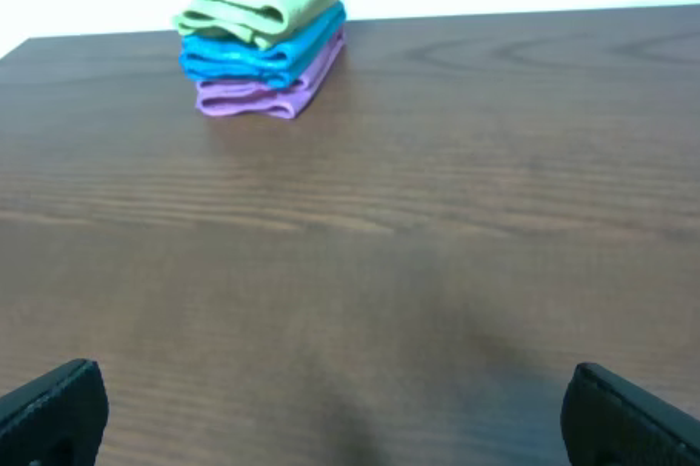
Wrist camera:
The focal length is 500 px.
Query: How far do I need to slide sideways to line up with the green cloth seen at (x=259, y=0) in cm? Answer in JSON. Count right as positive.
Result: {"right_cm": -5.7}
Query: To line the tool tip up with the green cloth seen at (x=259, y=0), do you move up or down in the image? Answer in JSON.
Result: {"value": "up"}
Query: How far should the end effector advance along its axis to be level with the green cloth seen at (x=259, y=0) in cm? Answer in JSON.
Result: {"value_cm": 36.4}
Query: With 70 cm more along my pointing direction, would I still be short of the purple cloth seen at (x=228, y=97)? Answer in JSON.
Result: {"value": false}
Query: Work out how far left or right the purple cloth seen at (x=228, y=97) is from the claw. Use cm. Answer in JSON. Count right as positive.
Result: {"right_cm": -9.2}
